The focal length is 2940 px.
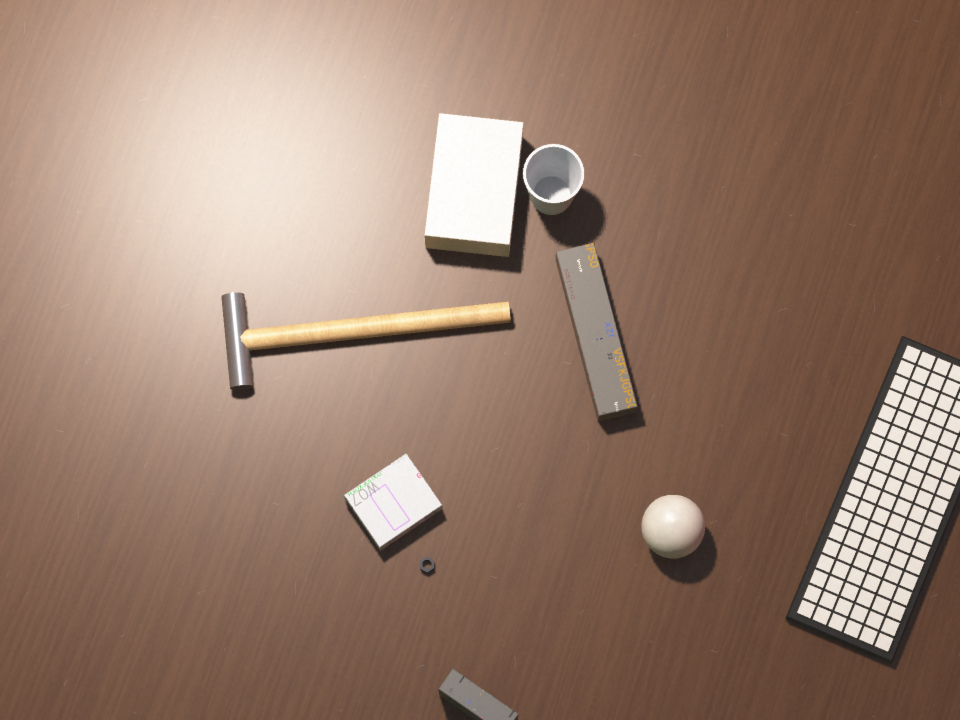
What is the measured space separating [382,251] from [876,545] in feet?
2.186

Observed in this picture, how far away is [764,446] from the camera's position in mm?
3400

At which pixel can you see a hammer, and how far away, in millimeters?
(338,330), 3402 millimeters

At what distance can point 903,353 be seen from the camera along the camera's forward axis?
3.409 metres

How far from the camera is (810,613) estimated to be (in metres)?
3.342

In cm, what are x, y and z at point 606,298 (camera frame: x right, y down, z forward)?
(14.6, -7.1, 339.8)

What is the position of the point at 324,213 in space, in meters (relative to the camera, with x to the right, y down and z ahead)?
(-0.183, -0.172, 3.457)

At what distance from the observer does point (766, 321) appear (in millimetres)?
3431

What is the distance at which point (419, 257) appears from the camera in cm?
344.6

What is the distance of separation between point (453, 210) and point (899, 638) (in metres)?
0.706

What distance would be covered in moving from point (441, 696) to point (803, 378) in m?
0.559

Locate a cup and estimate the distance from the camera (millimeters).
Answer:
(553, 178), 3462 millimeters

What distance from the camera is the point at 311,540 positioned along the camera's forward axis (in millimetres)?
3376

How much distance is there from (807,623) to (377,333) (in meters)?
0.595

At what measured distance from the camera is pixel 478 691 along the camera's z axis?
327.2cm

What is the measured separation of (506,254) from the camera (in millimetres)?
3435
